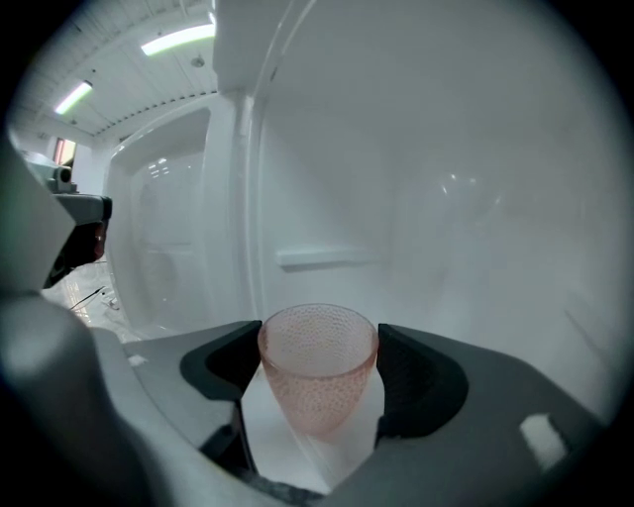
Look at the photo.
The spot at column 401, row 209 and the spot at column 238, row 201: which is further from the camera?
=> spot at column 401, row 209
Distance of the spot at column 255, row 185 from the lens? Give it in millimetres. Leave out the unit.
=> 429
Could you check which is nearer to the camera, the spot at column 418, row 161 or the spot at column 189, row 183?
=> spot at column 189, row 183
Checking: how far is the spot at column 418, row 226 from my camera right now? Give it in millimetres. Leave out the unit.
=> 529
distance from camera to the spot at column 419, row 176? Give it in millimetres. Leave out the unit.
=> 484
Give an estimate of the distance between the spot at column 255, row 185 and the spot at column 418, row 226. Give it in millimetres. Leave out the unit.
=> 612
Measure the spot at column 419, row 176 to the spot at column 238, row 201, straight line. Give it in millimetres. Leave out the unit.
=> 655
The spot at column 418, row 161 from the spot at column 189, row 183, distance? Give it in millimetres. Leave out the unit.
=> 843
